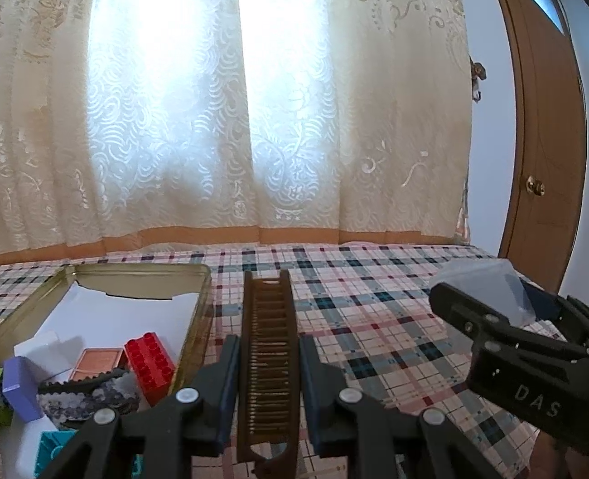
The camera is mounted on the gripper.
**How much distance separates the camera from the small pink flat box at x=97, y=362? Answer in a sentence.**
From where the picture was taken, the small pink flat box at x=97, y=362 is about 0.16 metres away.

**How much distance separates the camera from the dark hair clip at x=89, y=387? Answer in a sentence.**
From where the picture was taken, the dark hair clip at x=89, y=387 is about 0.11 metres away.

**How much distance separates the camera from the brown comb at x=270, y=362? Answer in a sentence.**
From where the picture was taken, the brown comb at x=270, y=362 is about 0.10 metres away.

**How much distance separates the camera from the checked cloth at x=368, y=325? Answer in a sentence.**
From where the picture was taken, the checked cloth at x=368, y=325 is about 0.28 metres away.

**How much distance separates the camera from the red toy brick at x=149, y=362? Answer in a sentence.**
From where the picture was taken, the red toy brick at x=149, y=362 is about 0.17 metres away.

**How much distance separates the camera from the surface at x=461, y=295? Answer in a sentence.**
From where the picture was taken, the surface at x=461, y=295 is about 0.12 metres away.

